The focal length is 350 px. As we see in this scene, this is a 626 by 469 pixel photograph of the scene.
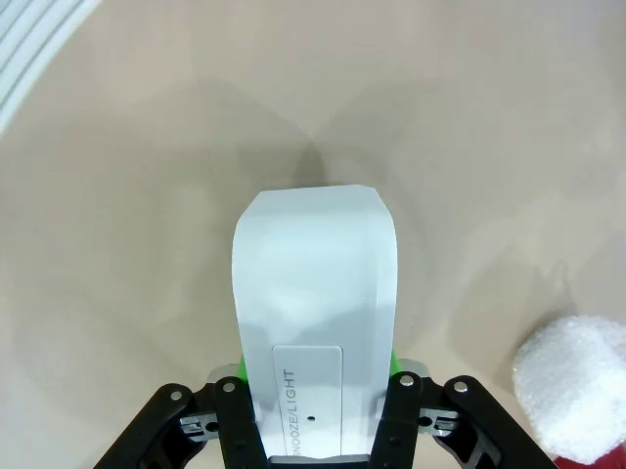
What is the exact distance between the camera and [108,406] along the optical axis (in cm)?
20.1

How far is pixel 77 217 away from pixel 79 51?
90mm

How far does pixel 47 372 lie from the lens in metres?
0.188

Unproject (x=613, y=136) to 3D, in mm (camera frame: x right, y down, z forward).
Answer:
(226, -80, 190)

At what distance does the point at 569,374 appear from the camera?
0.557 feet

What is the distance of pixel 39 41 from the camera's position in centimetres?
12.7

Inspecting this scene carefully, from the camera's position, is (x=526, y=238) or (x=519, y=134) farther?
(x=526, y=238)

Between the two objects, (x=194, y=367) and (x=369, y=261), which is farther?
(x=194, y=367)

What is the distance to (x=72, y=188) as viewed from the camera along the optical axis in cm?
15.8

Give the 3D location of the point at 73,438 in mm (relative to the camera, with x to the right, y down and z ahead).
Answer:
(-192, 158, 207)

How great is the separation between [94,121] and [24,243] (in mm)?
87

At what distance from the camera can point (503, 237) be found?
0.656 feet

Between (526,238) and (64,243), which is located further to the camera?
(526,238)

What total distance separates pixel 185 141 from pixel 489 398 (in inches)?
6.50

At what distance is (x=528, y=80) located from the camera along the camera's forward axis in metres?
0.171

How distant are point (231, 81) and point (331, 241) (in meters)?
0.110

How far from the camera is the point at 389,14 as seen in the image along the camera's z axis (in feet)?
0.499

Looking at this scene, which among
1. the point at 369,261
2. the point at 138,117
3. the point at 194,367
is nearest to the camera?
the point at 369,261

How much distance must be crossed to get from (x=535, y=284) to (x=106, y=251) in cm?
27.3

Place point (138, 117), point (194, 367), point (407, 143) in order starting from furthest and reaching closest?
point (194, 367) > point (407, 143) > point (138, 117)

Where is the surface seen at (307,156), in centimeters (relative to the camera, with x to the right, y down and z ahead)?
(-0.3, -4.2, 17.1)

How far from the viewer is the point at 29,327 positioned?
6.96 inches

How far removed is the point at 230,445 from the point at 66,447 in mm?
256
